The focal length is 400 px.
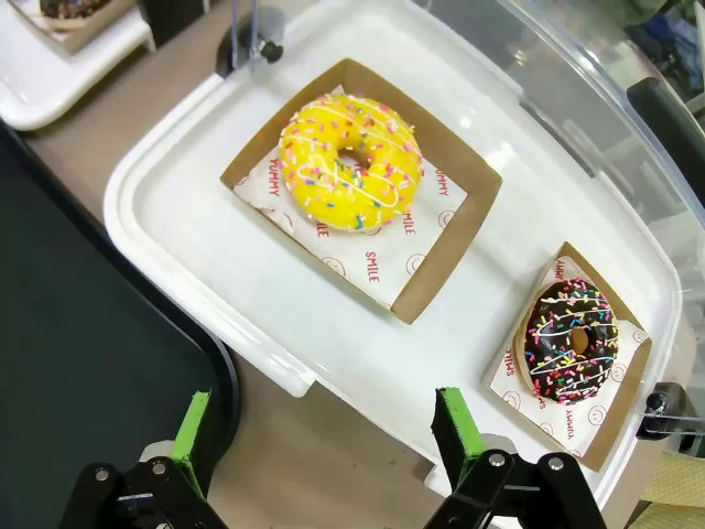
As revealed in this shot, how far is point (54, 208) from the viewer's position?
0.22 metres

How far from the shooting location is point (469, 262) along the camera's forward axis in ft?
0.89

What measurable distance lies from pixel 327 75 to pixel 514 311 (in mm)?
212

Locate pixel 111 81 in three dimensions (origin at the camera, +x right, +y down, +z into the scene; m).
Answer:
(-0.181, -0.144, 0.237)

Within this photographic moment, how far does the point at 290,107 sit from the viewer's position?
0.24 meters

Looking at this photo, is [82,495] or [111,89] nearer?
[82,495]

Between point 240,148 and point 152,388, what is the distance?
6.39 inches

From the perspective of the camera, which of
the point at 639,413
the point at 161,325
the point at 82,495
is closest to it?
the point at 82,495

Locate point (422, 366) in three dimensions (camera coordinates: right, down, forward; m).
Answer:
(0.045, 0.061, 0.252)

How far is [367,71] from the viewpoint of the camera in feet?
0.82

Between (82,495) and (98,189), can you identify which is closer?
(82,495)

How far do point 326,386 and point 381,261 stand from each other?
3.32 inches

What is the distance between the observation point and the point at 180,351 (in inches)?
8.86

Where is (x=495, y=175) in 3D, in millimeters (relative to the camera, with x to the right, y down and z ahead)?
(95, -65, 252)

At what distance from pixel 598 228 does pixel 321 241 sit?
9.47 inches

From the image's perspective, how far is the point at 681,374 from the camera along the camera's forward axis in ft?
1.01

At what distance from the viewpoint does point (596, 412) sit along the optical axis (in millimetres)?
265

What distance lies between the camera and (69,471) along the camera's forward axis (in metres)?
0.20

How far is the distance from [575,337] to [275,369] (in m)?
0.20

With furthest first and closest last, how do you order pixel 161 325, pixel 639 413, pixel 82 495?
pixel 639 413, pixel 161 325, pixel 82 495

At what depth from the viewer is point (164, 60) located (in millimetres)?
247

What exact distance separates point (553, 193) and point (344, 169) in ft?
0.59

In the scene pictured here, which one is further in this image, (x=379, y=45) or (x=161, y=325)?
(x=379, y=45)
